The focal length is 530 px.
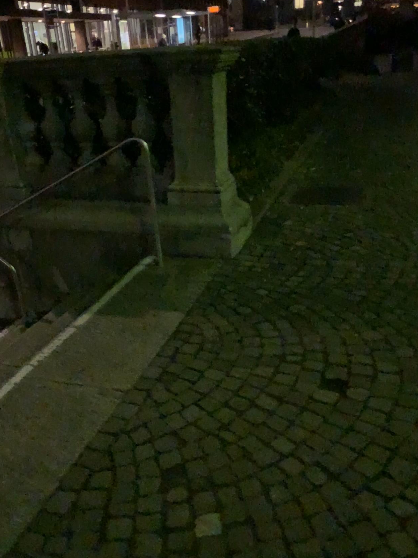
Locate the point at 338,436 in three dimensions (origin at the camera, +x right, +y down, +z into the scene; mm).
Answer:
(513, 626, 2102)

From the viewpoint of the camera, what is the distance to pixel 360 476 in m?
1.90

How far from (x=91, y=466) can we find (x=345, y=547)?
0.97 meters

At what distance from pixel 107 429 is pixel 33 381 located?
59cm

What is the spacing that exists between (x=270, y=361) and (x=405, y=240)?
1.92 meters

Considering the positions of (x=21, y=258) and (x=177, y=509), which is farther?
(x=21, y=258)

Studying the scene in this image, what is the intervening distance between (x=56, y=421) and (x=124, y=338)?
2.39ft

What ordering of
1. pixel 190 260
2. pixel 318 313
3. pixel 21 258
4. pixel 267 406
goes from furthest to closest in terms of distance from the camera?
pixel 21 258
pixel 190 260
pixel 318 313
pixel 267 406

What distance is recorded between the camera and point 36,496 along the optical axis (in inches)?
75.2

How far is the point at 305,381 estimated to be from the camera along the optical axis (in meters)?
2.47

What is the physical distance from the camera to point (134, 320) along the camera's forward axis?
313 cm

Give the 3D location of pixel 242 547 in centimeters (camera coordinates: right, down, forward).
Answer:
(11, 85, 167)

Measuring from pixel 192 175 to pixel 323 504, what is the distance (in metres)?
2.68

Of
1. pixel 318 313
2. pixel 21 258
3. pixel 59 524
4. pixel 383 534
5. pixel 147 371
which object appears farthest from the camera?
pixel 21 258

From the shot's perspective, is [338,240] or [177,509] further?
[338,240]

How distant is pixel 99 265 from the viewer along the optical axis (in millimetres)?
4314

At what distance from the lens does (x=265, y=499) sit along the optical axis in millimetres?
1841

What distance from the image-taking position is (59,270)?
446 cm

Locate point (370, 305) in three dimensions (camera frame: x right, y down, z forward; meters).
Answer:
(0.94, 0.16, 3.10)

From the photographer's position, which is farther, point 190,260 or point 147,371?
point 190,260

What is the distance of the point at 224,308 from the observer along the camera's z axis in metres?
3.22

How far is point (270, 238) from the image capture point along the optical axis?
14.2ft

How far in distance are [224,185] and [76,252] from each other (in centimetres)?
137
